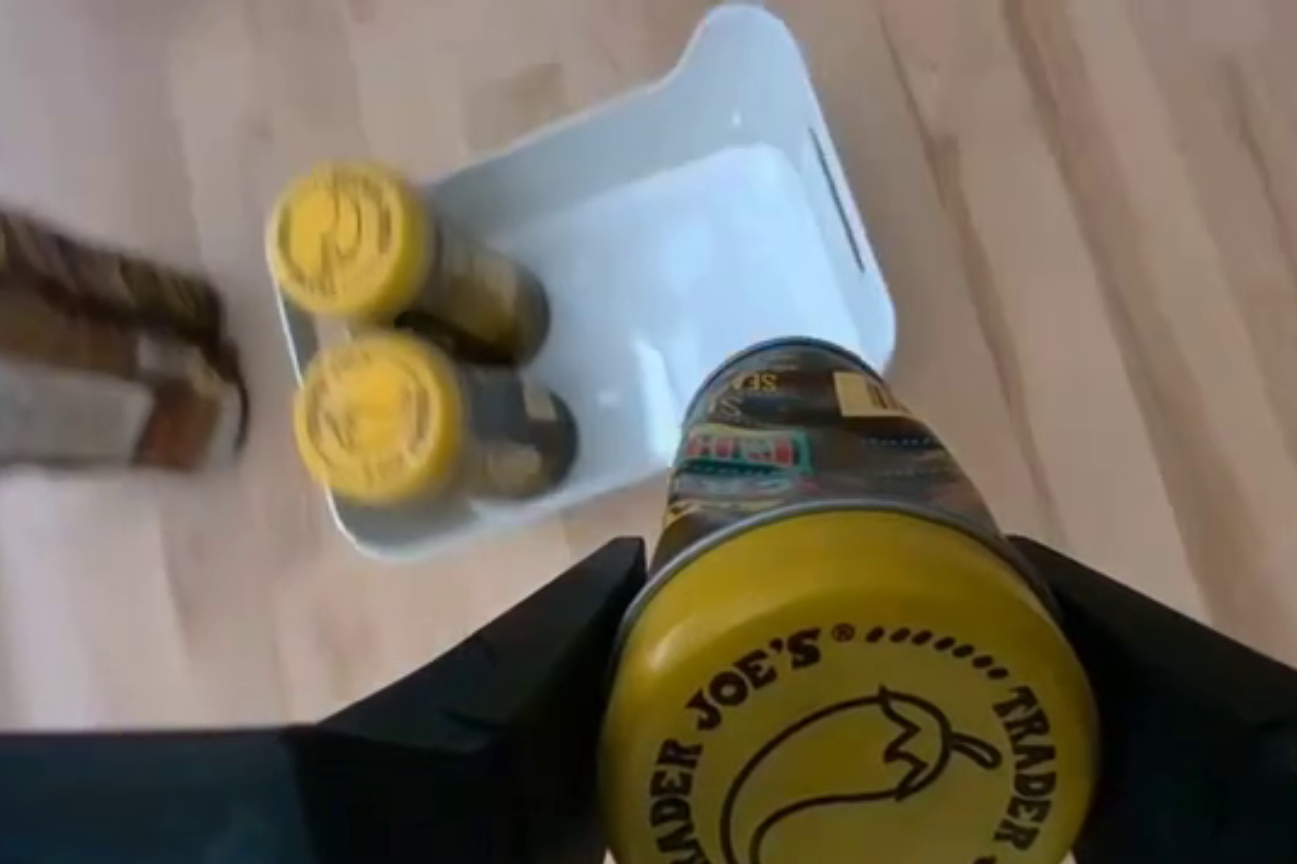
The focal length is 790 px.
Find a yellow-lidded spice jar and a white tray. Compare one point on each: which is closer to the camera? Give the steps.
Yellow-lidded spice jar: pixel (373, 266), depth: about 23.1 cm
White tray: pixel (672, 208), depth: about 33.4 cm
Depths: 23.1 < 33.4
Closer: yellow-lidded spice jar
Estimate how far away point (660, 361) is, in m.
0.328
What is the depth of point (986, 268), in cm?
31.5
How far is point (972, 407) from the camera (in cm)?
31.0
